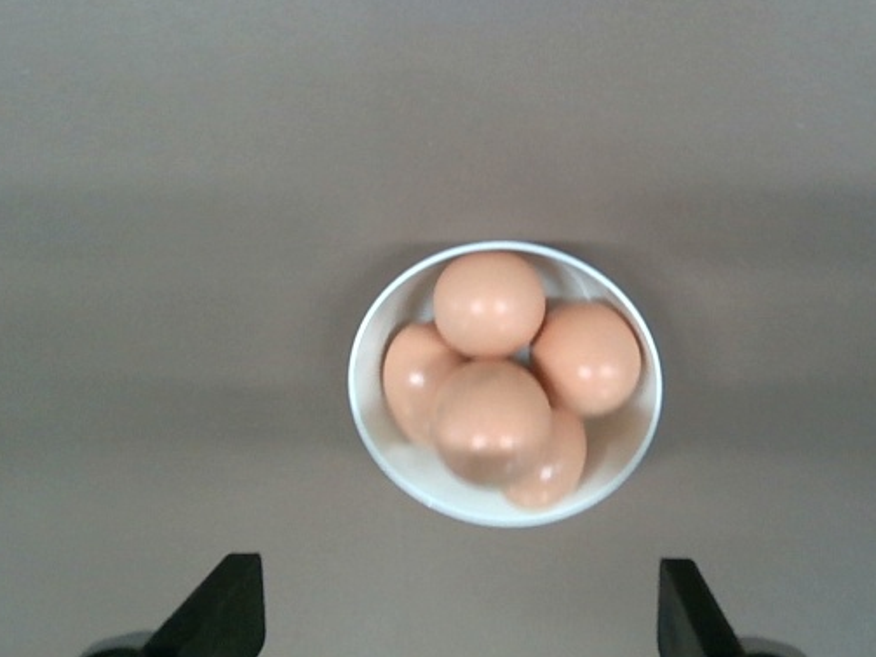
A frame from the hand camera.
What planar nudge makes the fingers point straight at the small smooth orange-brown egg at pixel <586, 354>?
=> right 3.9cm, up 4.0cm
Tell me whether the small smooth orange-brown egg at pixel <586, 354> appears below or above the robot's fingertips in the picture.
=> above
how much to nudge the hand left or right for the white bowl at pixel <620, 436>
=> right 5.6cm
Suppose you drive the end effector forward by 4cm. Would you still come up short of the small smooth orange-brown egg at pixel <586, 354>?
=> yes
